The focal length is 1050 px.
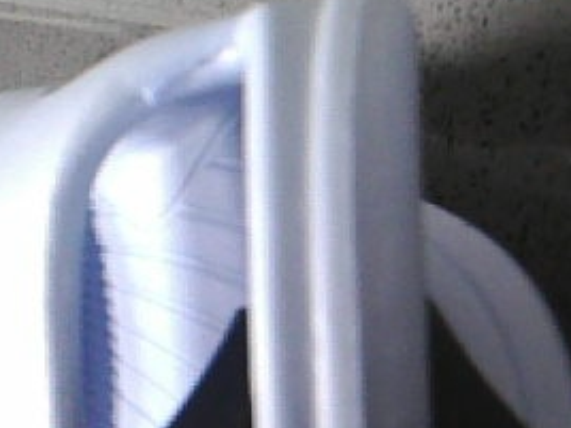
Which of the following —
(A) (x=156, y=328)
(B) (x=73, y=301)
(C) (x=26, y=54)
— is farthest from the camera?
(C) (x=26, y=54)

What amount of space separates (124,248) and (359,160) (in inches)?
2.95

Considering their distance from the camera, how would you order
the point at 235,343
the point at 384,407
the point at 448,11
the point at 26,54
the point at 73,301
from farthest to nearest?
the point at 26,54 → the point at 448,11 → the point at 73,301 → the point at 235,343 → the point at 384,407

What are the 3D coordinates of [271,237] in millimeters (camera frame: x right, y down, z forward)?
(-1, 2, 81)

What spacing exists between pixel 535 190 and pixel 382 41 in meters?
0.138

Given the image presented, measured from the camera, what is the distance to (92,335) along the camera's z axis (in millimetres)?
145

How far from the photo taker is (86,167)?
126 mm

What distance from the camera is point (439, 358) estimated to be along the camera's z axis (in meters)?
0.099

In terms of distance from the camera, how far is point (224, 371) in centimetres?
9.9

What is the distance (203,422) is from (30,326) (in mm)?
45

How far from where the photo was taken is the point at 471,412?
0.294ft

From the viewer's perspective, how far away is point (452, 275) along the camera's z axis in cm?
16.5

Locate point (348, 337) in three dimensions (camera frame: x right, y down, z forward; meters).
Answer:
(0.005, 0.009, 0.079)

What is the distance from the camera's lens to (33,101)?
0.148m

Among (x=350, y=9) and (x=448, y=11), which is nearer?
(x=350, y=9)

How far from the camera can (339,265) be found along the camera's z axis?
0.260ft

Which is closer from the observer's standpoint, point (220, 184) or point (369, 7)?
point (369, 7)

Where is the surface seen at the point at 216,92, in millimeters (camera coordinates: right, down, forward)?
(-8, -15, 127)

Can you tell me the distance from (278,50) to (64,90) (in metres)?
0.059

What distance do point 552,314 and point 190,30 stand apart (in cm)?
11.7

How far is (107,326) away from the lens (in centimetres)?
15.5

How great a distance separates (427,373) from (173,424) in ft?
0.072

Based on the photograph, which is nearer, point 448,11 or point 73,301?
point 73,301
